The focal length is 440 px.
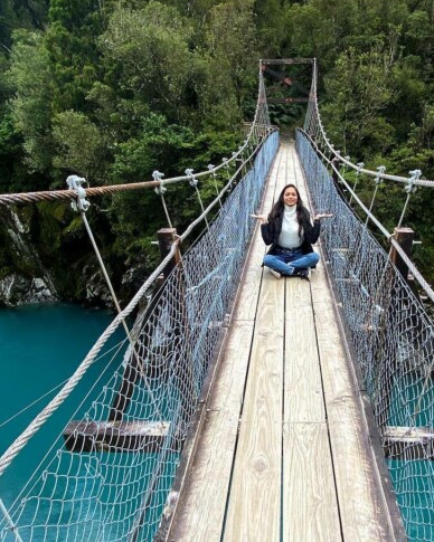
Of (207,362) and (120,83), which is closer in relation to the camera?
(207,362)

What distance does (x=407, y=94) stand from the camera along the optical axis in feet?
22.3

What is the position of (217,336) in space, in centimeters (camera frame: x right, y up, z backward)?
(2, -32, -211)

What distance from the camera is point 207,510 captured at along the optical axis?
1.29 meters

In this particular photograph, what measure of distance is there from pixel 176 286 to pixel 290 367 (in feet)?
2.06

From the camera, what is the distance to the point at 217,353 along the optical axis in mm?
1999

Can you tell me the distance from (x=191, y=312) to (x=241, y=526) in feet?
2.82

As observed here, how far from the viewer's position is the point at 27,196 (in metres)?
1.25

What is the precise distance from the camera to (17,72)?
9.16m

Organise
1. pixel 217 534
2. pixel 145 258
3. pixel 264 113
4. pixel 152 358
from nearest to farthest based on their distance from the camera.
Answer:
pixel 217 534, pixel 152 358, pixel 145 258, pixel 264 113

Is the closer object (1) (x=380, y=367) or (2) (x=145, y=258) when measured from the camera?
(1) (x=380, y=367)

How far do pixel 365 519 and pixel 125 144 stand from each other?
5925 mm

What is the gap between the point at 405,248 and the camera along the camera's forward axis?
1.64m

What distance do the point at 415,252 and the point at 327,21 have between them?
6539 millimetres

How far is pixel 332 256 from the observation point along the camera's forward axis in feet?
9.34

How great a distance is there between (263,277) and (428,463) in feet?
4.71

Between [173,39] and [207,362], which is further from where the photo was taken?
[173,39]

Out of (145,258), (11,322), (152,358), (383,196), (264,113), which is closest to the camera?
(152,358)

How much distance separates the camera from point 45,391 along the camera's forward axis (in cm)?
693

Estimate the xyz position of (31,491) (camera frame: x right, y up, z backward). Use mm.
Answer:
(-2073, -2532, -5311)

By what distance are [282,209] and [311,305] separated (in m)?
0.69

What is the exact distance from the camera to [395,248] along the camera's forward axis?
1601mm

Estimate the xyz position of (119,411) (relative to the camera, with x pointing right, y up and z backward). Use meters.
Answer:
(-0.34, -0.51, -1.64)
